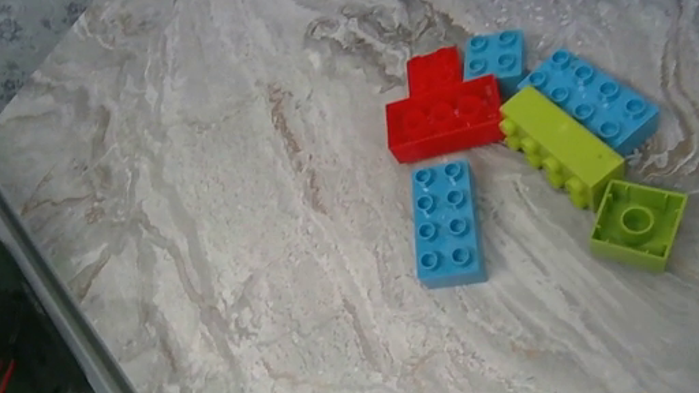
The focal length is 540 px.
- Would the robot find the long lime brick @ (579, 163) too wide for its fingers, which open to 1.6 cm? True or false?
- true
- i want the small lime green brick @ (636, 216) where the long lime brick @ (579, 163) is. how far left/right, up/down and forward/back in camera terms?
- left 2.4 cm / up 2.5 cm / forward 0.5 cm
